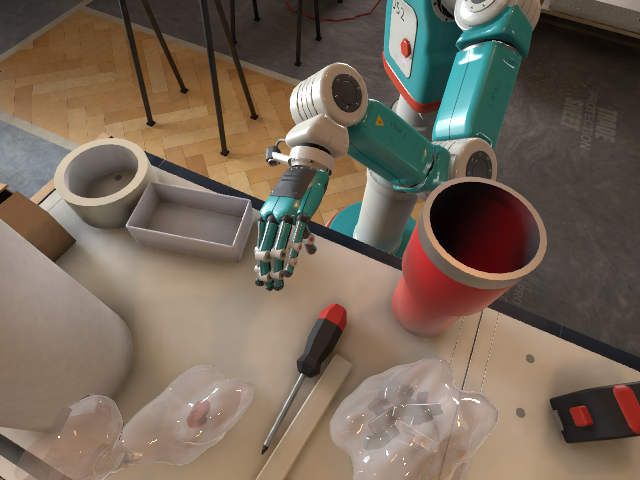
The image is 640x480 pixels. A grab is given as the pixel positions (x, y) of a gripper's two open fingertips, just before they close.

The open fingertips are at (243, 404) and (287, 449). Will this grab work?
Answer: No

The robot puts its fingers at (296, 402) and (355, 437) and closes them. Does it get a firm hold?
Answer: No

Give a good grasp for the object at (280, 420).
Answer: [[284, 365], [325, 386]]

